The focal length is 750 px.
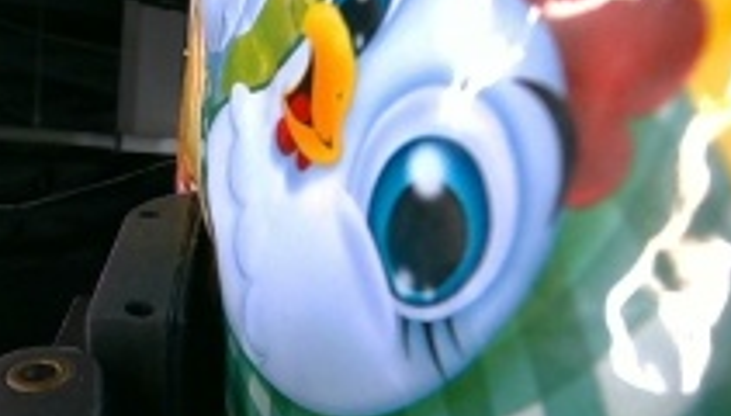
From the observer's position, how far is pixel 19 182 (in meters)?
1.674

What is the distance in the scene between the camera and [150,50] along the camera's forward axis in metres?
1.621

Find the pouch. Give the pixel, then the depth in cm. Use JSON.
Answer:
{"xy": [500, 365], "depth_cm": 5.7}

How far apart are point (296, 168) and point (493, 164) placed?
0.026 m

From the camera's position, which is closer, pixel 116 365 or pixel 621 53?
pixel 621 53

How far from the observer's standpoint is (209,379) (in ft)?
0.323

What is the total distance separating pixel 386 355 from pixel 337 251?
0.011m

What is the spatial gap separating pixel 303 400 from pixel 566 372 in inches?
1.20

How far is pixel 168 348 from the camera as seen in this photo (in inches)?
3.46

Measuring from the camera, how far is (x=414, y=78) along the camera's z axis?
6.3 cm

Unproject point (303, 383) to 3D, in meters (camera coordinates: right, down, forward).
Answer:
(-0.006, 0.018, 0.075)

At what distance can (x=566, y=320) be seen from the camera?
0.053 meters

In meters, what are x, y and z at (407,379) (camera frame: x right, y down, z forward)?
(0.003, 0.015, 0.064)

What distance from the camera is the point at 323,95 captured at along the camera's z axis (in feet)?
0.241

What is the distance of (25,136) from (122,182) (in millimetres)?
352

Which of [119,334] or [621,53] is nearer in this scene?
[621,53]

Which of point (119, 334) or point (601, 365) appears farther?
point (119, 334)

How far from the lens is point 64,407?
7.3 cm
